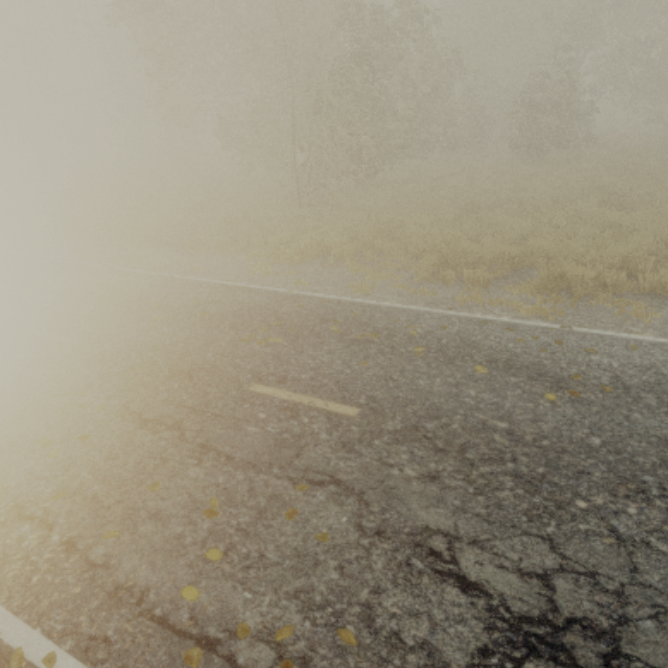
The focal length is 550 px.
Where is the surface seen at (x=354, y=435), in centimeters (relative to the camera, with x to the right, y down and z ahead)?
(20, 108, 608)

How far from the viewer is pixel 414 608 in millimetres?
4196

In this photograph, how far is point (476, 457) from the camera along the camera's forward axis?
5685 mm

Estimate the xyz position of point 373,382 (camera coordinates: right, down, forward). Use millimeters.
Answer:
(471, 590, 7132)

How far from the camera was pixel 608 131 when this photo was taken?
32569 mm

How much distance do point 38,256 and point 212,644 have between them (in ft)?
43.9

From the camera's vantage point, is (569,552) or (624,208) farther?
(624,208)

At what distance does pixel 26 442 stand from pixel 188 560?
9.55 feet

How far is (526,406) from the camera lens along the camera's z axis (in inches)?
257

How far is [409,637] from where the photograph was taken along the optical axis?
4.00 meters

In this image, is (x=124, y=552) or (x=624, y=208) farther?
(x=624, y=208)

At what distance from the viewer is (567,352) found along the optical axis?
7798 mm

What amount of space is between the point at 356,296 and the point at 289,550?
6575 mm

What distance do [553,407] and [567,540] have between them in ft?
6.65

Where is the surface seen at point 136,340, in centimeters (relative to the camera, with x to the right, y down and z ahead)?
(-319, 10, 859)

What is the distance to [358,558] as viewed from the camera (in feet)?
15.1

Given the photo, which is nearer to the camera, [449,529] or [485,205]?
[449,529]

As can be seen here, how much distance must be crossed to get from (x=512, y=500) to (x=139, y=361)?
17.5 feet

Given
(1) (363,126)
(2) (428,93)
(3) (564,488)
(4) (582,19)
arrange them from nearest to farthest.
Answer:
(3) (564,488) < (1) (363,126) < (2) (428,93) < (4) (582,19)

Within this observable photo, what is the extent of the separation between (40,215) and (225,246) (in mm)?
10231

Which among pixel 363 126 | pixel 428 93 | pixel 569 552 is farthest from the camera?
pixel 428 93

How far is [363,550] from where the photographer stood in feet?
15.3
